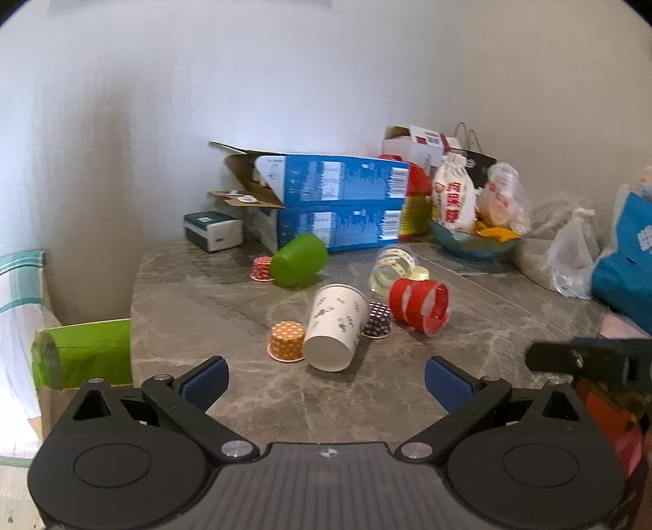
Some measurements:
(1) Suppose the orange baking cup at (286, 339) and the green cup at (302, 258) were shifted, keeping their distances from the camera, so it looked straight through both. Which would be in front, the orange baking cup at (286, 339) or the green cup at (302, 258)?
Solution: the orange baking cup
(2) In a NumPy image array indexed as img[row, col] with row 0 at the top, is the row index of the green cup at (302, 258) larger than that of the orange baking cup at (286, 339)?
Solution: no
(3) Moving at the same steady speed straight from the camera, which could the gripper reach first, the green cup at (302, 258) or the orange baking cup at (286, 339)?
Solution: the orange baking cup
